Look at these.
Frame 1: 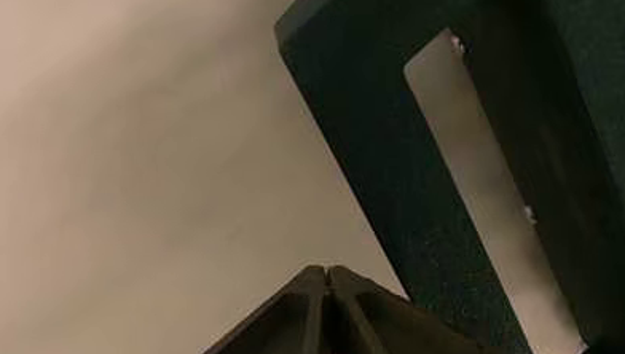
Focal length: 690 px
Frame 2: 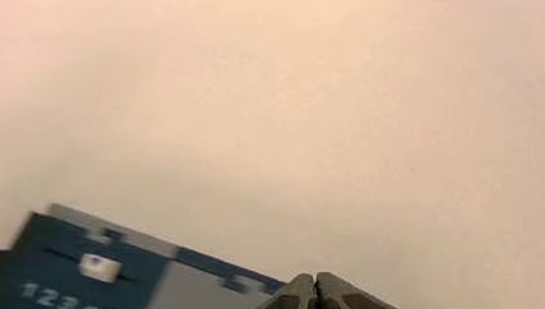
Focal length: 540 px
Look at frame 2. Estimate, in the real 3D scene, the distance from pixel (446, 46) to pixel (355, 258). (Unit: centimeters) 22.7 cm
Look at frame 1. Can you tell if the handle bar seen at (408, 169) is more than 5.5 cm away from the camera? Yes
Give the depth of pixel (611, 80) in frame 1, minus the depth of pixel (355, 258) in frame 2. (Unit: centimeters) -30.3 cm
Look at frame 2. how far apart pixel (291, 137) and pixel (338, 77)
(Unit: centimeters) 7.7 cm
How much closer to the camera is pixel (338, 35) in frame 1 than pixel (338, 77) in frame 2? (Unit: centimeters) 39.9 cm
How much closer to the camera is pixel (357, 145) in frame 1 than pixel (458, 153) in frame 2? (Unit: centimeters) 34.0 cm
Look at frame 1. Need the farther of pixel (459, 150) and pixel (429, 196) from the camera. Pixel (459, 150)
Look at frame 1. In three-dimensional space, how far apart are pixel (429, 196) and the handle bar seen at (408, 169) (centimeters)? 0.6 cm
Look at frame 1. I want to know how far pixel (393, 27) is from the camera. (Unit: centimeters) 10.8 cm
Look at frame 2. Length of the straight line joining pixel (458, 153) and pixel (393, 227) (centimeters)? 8.8 cm
